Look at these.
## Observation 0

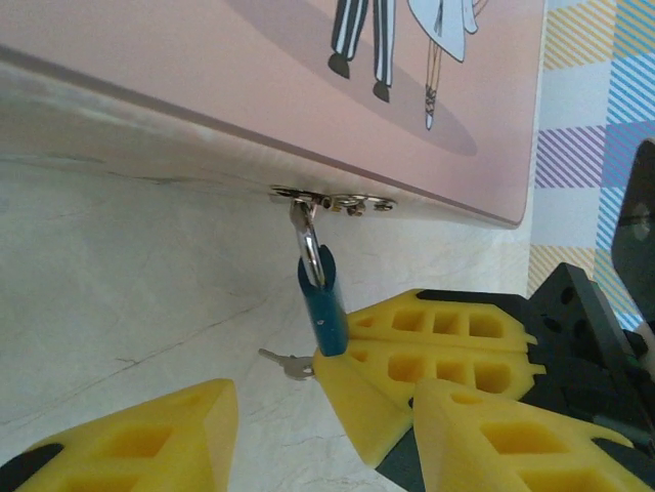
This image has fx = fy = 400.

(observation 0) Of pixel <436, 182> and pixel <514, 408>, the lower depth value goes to pixel <514, 408>.
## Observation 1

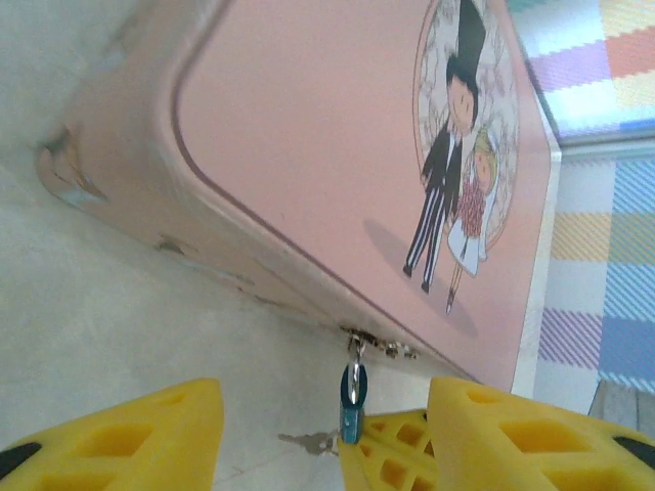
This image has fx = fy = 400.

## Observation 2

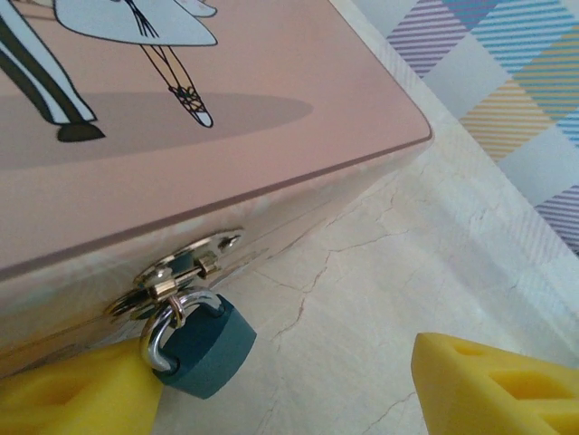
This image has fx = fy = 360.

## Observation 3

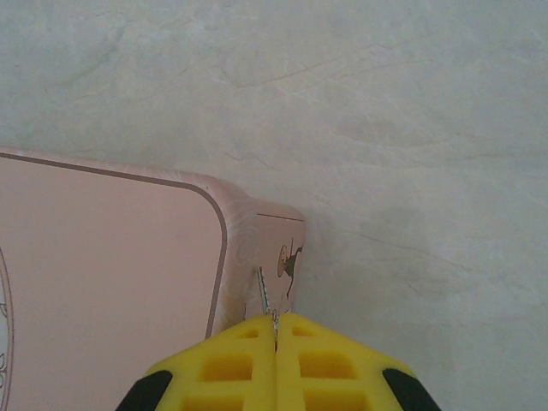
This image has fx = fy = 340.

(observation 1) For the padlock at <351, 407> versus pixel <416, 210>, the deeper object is the padlock at <351, 407>.
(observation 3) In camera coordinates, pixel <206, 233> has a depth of 9.3 cm.
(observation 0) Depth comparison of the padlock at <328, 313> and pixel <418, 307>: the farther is pixel <418, 307>.
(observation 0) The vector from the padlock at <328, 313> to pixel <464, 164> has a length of 6.4 cm.
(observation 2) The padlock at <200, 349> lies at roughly 8.3 cm from the camera.
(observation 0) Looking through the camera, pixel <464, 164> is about 12.7 cm away.
